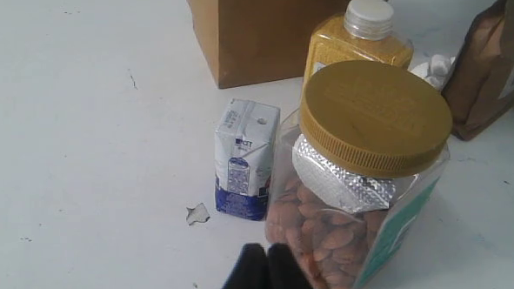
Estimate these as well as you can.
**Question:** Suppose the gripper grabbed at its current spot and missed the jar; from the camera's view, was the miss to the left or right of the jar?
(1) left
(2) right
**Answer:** 1

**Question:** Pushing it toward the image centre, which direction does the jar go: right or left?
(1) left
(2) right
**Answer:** 1

